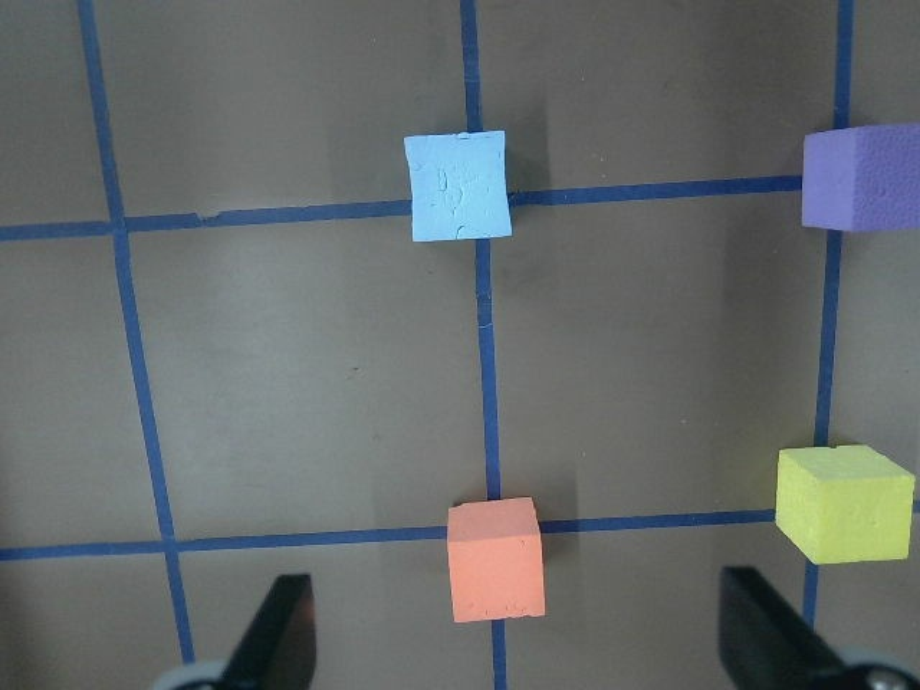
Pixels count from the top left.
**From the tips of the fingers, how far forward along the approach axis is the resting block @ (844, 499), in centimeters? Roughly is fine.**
26

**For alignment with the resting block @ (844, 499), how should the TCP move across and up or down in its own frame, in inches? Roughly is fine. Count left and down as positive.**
-9, 3

